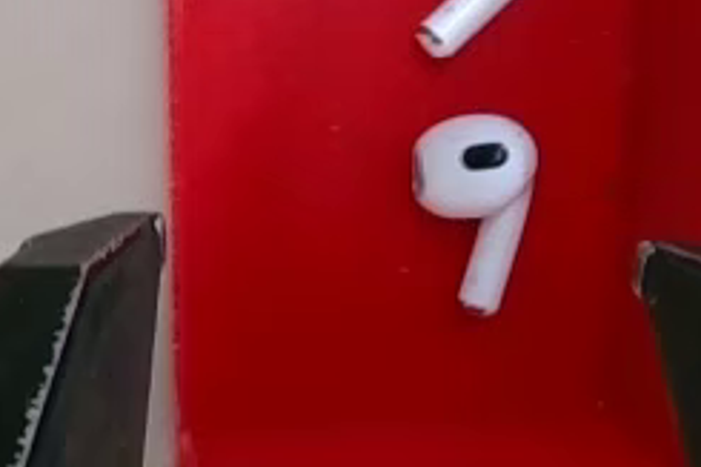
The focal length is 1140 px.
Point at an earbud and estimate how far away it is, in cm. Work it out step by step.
Pixel: (476, 159)
Edges: (476, 116), (476, 313)
Size in pixels = 313 - 116 = 197 px
Actual size: about 3.1 cm
Distance = focal length * actual size / size in pixels = 1140 * 3.1 / 197 = 17.9 cm
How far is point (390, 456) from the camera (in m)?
0.175
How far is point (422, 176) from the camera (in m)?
0.170
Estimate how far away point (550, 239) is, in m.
0.181
